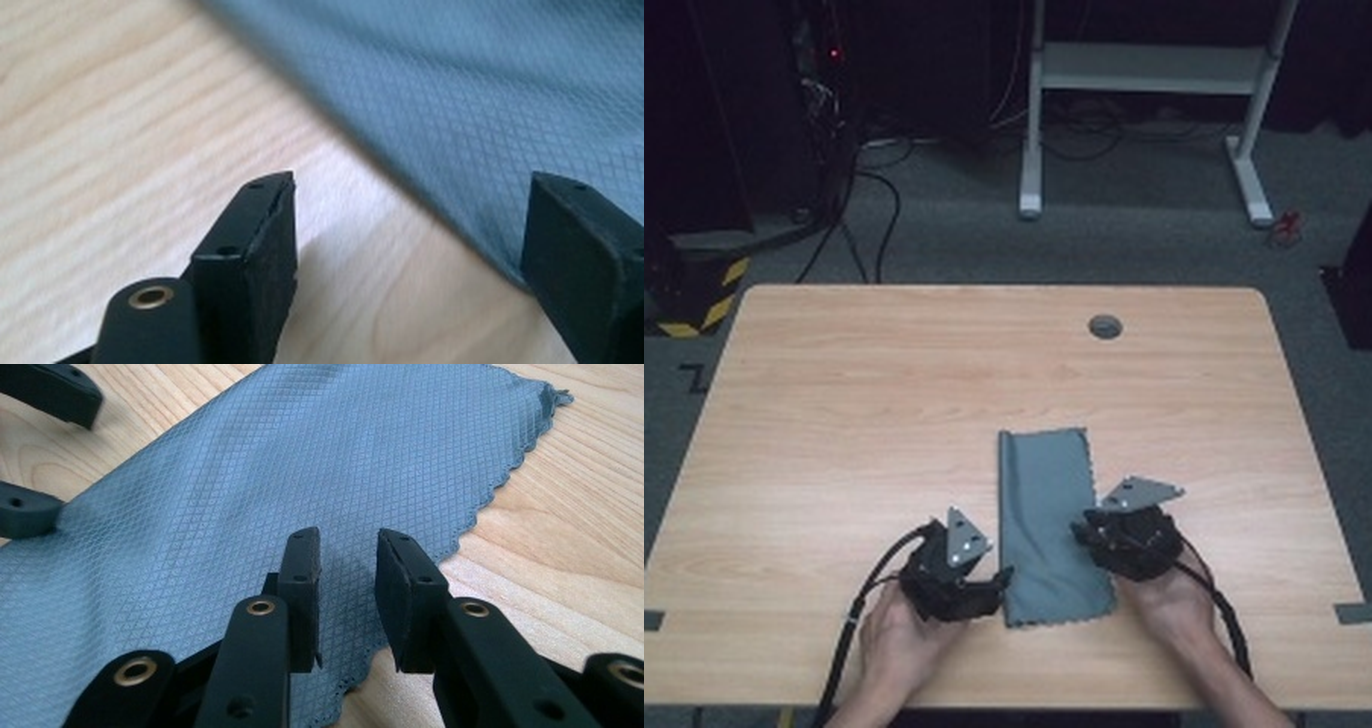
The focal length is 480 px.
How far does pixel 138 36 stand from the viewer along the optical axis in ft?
0.49

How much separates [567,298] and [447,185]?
0.04 m

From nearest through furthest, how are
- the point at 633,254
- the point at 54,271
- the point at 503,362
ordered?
the point at 633,254 < the point at 503,362 < the point at 54,271

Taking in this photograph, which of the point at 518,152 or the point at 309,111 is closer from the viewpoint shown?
the point at 518,152

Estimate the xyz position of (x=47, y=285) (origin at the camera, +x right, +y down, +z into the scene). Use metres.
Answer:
(-0.063, 0.024, 0.116)

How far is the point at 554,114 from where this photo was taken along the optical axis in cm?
11.9

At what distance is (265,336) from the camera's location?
0.07 m

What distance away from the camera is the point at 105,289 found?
113 mm

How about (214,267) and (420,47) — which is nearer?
(214,267)

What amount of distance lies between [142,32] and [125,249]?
7.1cm

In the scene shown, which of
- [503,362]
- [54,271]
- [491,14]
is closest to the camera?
[503,362]

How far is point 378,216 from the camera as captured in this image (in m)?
0.11

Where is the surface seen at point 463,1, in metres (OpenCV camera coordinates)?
(0.043, -0.055, 0.142)

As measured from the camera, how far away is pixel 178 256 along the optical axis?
115 millimetres

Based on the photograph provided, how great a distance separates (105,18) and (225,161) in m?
0.07

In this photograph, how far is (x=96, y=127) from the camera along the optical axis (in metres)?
0.14

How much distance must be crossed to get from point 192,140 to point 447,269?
2.90 inches

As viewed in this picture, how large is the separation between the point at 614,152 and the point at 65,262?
12.8 centimetres

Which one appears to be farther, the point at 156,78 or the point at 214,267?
the point at 156,78

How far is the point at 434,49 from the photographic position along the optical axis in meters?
0.14

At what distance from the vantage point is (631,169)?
0.10m

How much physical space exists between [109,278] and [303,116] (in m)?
0.06

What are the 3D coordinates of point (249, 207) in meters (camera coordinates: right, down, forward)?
(-0.012, 0.004, 0.083)
